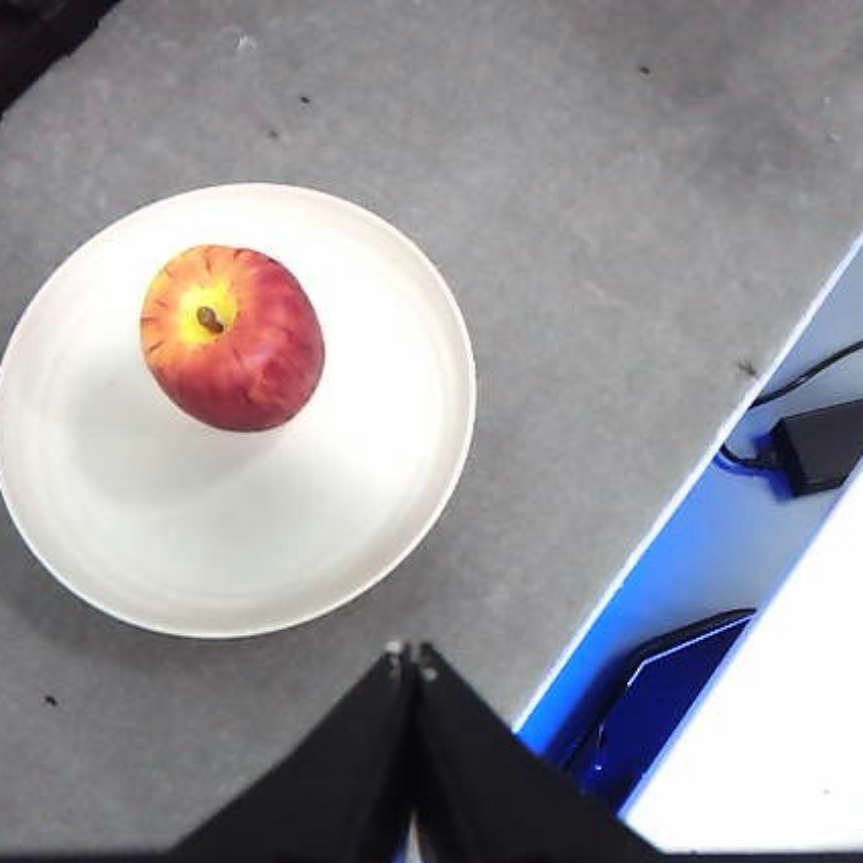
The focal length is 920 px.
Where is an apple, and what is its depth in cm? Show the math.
Position in the image: (230, 336)
Edges: (141, 327), (324, 350)
Size in pixels = √((324 − 141)² + (350 − 327)²) = 184 px
Physical size ≈ 6.9 cm
Distance = focal length × physical size / size in pixels = 920 × 6.9 / 184 = 34.5 cm
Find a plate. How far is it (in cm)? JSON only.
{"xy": [195, 528], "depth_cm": 38.2}
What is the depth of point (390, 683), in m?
0.115
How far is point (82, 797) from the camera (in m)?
0.358
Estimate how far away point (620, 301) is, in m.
0.406
